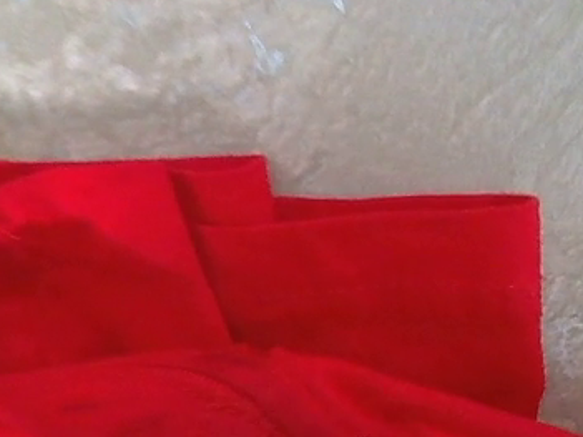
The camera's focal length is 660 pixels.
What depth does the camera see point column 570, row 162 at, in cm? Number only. 12
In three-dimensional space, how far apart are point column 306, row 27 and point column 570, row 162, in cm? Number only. 5
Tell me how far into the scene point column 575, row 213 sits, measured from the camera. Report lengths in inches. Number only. 5
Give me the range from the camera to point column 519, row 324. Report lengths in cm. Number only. 12
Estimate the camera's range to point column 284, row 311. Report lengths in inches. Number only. 5
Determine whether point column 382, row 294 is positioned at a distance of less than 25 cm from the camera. yes
